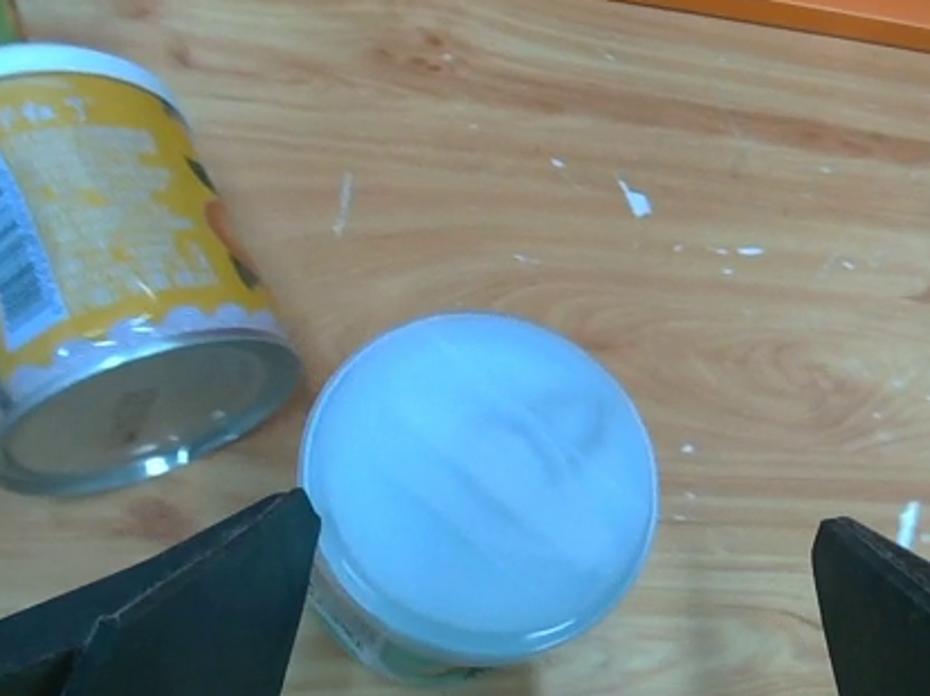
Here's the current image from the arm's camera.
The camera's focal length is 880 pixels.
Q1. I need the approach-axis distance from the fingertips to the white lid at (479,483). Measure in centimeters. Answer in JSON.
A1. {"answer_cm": 1.3}

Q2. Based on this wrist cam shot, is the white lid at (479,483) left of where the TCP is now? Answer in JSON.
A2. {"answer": true}

